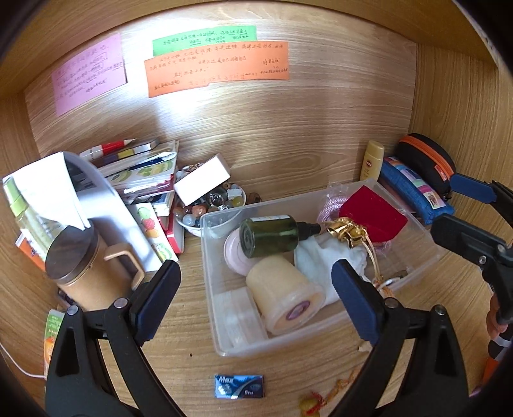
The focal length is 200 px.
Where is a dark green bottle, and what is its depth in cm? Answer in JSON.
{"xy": [272, 236], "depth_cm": 19.2}
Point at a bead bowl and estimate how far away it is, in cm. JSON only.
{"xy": [212, 208], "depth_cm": 25.7}
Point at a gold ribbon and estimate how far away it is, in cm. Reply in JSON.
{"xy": [347, 231], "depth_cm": 19.1}
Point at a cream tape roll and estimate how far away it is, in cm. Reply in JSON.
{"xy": [281, 295], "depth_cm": 15.3}
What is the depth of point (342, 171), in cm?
38.0
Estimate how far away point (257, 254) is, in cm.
19.4
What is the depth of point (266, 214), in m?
0.250
